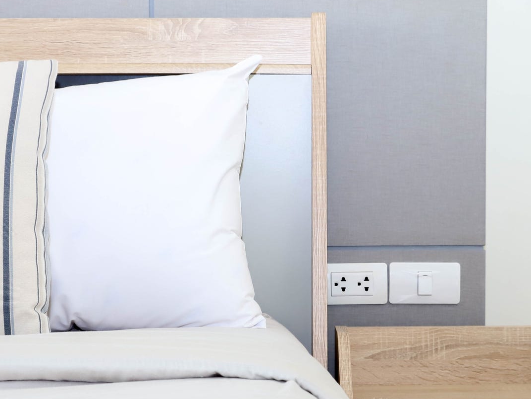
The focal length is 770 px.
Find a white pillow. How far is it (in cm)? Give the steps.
Location: (148, 204)
Edge pixels: (137, 327), (161, 77)
Apparent span = √((161 − 137)² + (327 − 77)²) = 251 px
True span ≈ 37.6 cm
Depth = focal length × true span ÷ apparent span = 770 × 37.6 ÷ 251 = 115.3 cm
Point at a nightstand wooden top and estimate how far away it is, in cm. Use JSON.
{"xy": [492, 386], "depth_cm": 136.4}
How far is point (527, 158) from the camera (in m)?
1.557
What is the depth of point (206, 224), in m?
1.163
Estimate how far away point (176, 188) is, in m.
1.165
